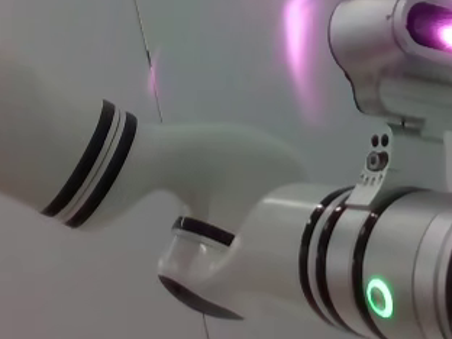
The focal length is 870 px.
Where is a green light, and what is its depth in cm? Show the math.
Location: (378, 294)
Opposite edges: (376, 277), (383, 318)
Apparent size = sqrt((383 - 376)^2 + (318 - 277)^2) = 42 px
Physical size: about 1.5 cm
Depth = focal length * physical size / apparent size = 870 * 1.5 / 42 = 31.1 cm
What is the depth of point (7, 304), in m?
1.19
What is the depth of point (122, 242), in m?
1.21
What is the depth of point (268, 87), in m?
1.29
